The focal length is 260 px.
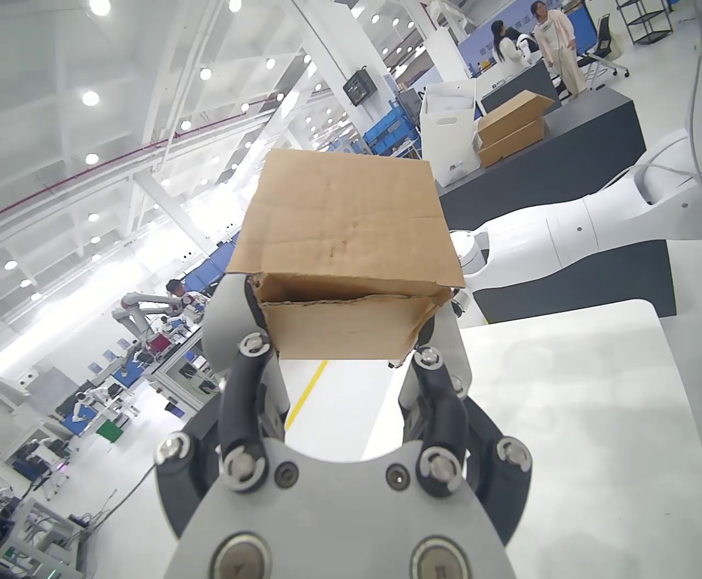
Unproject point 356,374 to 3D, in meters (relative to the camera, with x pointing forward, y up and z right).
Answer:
(2.064, -0.640, 0.111)

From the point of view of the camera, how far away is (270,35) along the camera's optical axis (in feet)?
19.86

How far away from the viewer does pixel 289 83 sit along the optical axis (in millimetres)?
7427

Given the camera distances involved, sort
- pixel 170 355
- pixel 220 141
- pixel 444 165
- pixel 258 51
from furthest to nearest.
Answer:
pixel 220 141
pixel 258 51
pixel 170 355
pixel 444 165

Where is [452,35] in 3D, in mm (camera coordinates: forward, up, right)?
(5648, 5971, 2564)

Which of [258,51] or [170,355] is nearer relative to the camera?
[170,355]

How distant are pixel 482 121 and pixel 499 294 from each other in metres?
0.77

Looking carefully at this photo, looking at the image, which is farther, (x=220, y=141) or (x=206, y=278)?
(x=220, y=141)

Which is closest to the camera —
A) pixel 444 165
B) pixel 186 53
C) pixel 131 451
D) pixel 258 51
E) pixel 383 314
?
pixel 383 314

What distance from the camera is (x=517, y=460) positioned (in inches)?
2.73

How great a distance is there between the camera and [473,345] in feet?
2.27

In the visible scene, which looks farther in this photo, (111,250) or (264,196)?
(111,250)

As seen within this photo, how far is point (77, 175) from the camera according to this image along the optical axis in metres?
5.21

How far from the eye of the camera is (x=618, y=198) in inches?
12.16

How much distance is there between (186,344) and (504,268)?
3.11m

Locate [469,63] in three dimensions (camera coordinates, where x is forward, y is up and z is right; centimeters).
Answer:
(527.9, 490.6, 271.7)

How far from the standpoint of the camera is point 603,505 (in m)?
0.32

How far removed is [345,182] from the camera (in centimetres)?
11.9

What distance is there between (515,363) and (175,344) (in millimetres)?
3229

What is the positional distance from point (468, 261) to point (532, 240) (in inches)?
3.83

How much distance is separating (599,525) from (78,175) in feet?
27.47

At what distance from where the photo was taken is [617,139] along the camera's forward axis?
2.355 feet

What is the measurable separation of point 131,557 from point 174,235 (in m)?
7.07
